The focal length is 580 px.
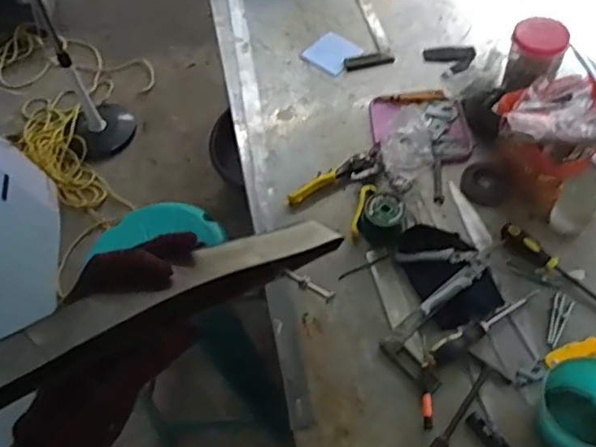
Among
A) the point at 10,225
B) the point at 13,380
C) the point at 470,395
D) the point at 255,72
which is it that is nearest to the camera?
the point at 13,380

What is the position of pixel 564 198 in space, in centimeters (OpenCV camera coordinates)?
(45.4, -4.2, 95.2)

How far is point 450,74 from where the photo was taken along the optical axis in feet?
3.976

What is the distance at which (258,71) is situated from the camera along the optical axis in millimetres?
1293

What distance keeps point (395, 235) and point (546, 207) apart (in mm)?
279

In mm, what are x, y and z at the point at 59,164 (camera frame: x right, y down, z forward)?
(-869, -215, 2173)

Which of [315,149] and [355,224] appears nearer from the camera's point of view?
[355,224]

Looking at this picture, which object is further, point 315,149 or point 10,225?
point 10,225

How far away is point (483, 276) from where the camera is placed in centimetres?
94.9

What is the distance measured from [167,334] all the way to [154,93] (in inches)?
86.08

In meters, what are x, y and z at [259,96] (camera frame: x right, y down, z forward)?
(-0.080, -0.274, 1.251)

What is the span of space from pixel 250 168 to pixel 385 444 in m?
0.595

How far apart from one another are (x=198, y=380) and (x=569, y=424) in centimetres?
95.9

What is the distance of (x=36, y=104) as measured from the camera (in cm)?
242.0

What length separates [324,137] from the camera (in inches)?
46.64

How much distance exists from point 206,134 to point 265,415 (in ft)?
3.750

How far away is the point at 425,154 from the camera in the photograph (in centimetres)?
108.4

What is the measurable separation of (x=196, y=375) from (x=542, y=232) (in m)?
0.951

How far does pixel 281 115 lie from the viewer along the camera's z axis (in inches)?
47.91

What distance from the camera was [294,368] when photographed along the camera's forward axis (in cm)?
90.8

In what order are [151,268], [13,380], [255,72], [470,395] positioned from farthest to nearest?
1. [255,72]
2. [470,395]
3. [151,268]
4. [13,380]

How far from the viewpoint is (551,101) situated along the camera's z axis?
995 mm

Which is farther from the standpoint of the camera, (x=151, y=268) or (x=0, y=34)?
(x=0, y=34)
